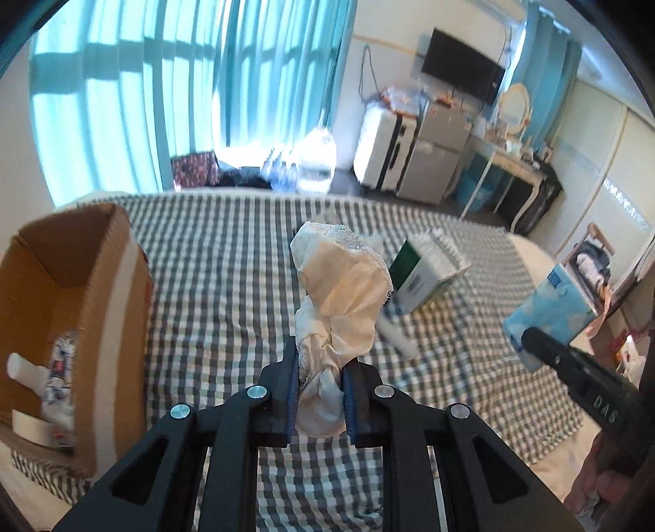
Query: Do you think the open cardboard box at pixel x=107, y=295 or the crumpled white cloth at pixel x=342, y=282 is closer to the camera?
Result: crumpled white cloth
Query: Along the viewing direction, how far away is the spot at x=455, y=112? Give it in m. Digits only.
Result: 1.199
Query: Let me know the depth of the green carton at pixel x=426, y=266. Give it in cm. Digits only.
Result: 29.2
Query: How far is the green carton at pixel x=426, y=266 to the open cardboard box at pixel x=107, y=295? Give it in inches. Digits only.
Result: 13.6
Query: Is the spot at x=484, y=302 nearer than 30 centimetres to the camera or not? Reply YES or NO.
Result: NO
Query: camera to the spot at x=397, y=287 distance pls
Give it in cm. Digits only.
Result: 35.3
